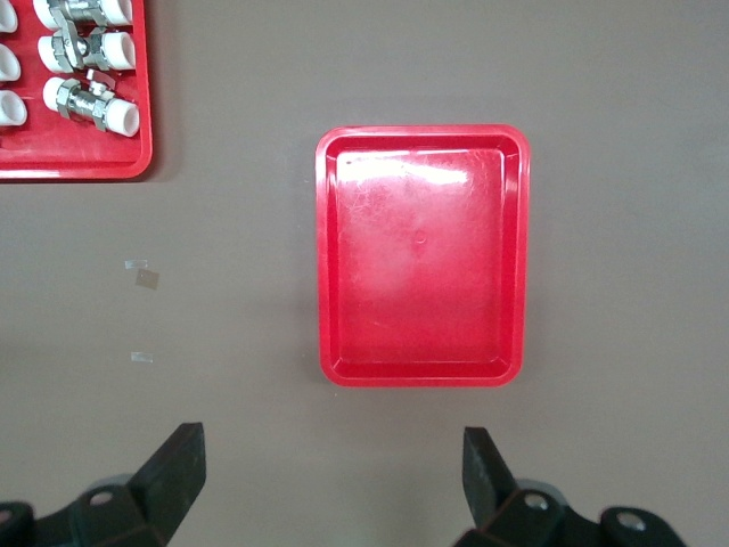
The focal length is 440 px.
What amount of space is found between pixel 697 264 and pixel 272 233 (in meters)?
0.56

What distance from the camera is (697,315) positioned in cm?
58.6

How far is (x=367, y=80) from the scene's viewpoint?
0.56 metres

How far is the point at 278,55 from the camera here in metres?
0.56

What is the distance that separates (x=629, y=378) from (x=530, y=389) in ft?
0.45

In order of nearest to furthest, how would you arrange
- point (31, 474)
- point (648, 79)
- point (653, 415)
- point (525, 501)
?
1. point (525, 501)
2. point (648, 79)
3. point (653, 415)
4. point (31, 474)

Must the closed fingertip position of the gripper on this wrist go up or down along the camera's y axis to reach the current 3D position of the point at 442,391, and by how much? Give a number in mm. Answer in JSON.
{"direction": "down", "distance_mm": 102}

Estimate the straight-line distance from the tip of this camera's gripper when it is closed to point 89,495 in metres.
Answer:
0.08

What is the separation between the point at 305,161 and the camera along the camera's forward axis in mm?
575

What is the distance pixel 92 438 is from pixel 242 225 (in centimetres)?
38.7

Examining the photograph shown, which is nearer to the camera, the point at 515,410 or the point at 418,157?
the point at 418,157

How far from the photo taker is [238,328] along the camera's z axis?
60.9 centimetres

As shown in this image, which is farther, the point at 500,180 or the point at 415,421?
the point at 415,421

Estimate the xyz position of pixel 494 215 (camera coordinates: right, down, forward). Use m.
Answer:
(0.166, -0.077, 0.575)

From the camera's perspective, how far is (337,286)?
592 millimetres

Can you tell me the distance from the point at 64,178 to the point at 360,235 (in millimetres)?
387

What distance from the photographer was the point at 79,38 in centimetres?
51.0

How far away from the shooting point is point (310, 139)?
571 millimetres

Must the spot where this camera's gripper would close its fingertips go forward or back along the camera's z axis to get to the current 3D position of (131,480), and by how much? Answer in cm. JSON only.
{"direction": "back", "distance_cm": 5.0}

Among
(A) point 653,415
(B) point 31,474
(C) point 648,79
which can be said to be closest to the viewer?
(C) point 648,79

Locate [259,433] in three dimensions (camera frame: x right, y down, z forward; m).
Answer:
(-0.155, 0.227, 0.629)

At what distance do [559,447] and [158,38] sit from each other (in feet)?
2.52

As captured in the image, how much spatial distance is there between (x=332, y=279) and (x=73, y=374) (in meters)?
0.40

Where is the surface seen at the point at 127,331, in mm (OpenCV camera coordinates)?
(-337, 78, 614)

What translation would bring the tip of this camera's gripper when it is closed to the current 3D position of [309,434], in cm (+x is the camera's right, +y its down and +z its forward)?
(-7.2, 16.7, 46.3)

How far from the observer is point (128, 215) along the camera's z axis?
59.2cm
